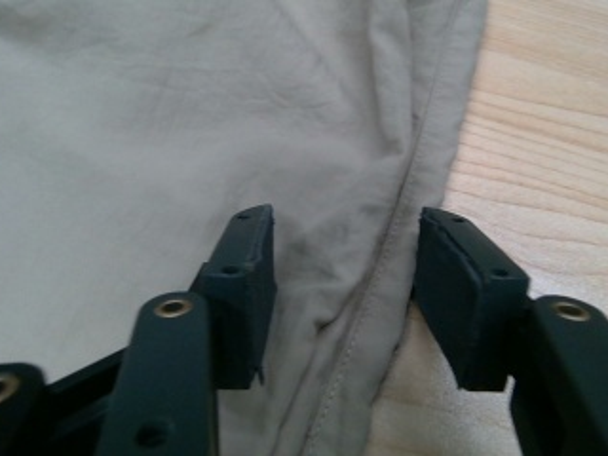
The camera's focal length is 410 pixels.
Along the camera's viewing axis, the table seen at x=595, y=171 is 123 mm out.
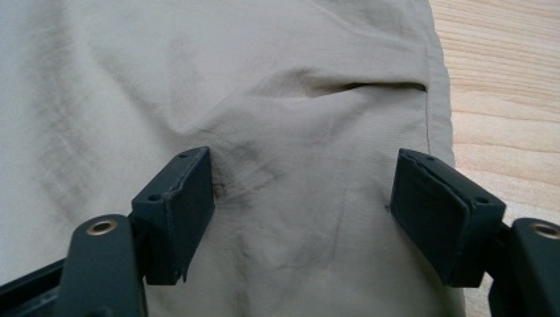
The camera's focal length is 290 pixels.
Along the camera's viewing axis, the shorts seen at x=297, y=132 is 102 mm out.
